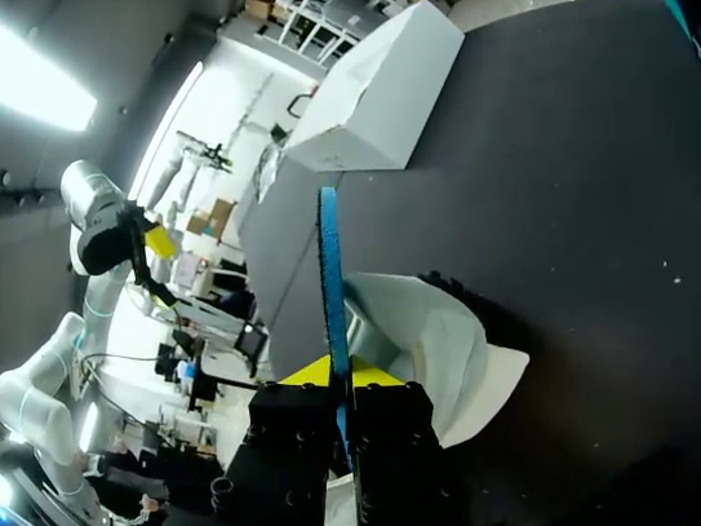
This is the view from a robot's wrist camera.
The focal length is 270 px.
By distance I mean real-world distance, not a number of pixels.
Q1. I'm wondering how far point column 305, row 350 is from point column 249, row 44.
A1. approximately 5.38 meters

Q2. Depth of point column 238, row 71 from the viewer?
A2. approximately 3.68 meters

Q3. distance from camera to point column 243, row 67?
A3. approximately 3.68 meters

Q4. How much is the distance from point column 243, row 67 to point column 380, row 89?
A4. approximately 5.08 meters

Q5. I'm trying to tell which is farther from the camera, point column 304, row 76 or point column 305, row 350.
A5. point column 304, row 76

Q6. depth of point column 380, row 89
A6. approximately 0.29 meters

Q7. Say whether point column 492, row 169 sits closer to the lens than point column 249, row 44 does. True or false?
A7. true

